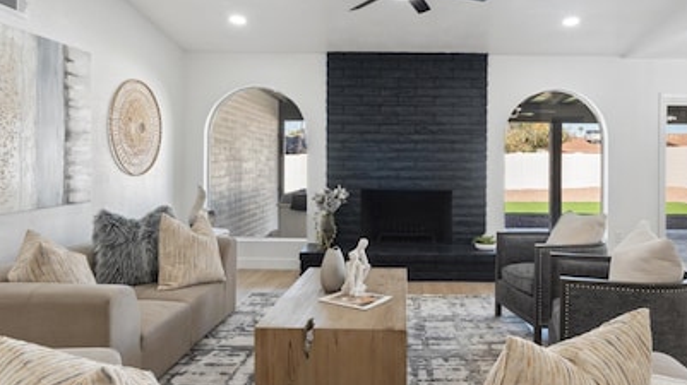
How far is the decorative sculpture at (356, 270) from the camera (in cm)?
307.2
